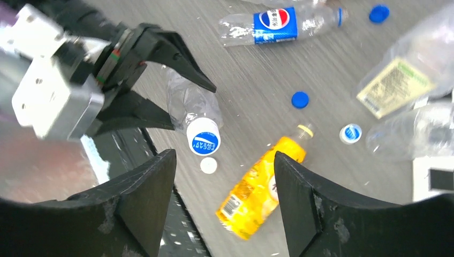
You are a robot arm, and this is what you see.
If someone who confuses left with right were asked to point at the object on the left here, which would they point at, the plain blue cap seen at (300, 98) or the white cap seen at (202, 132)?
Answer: the plain blue cap
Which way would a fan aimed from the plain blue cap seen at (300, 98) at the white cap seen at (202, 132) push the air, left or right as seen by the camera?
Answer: left
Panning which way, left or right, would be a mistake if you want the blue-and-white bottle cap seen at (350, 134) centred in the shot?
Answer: left
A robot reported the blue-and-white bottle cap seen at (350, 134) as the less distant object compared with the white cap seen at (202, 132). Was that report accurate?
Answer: no
